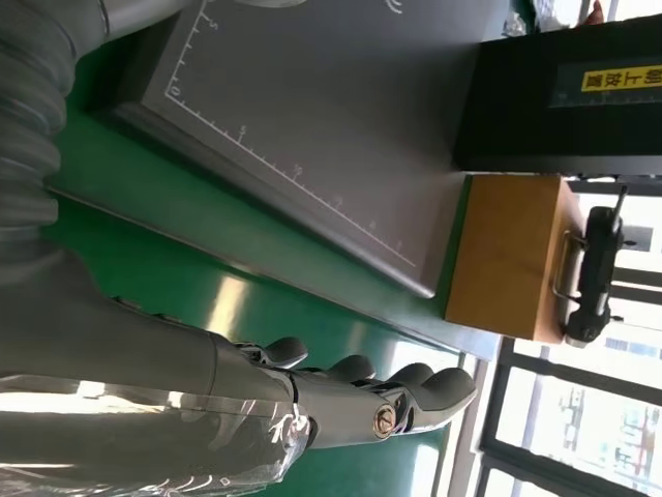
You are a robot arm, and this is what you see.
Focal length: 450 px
### How far is the surface at [634, 399] from me, looking through this camera?
A) 2.35m B) 3.64m
A) 2.35m

### the surface at [480, 258] further than 0.4m from cam
A) Yes B) No
A) Yes

### For this image, determine the depth of the surface at [431, 157].
A) 0.87m B) 0.40m C) 0.59m
B) 0.40m

### Of the surface at [302, 323] and the surface at [509, 77], which sits deeper in the scene?
A) the surface at [509, 77] B) the surface at [302, 323]
A) the surface at [509, 77]

### Looking at this photo, what's the depth of the surface at [296, 204]?
A) 0.08m B) 0.52m C) 0.28m D) 0.15m
C) 0.28m

### How far does the camera sit from the surface at [554, 134]?
A) 0.39m B) 0.68m C) 1.20m D) 2.10m
A) 0.39m

### what is distance between the surface at [480, 258] and the surface at [431, 157]
A) 0.17m B) 0.11m C) 0.07m
A) 0.17m

### What is the Euclidean distance between the surface at [634, 399] and the surface at [554, 134]?
A) 4.07m B) 6.30m C) 2.63m
C) 2.63m

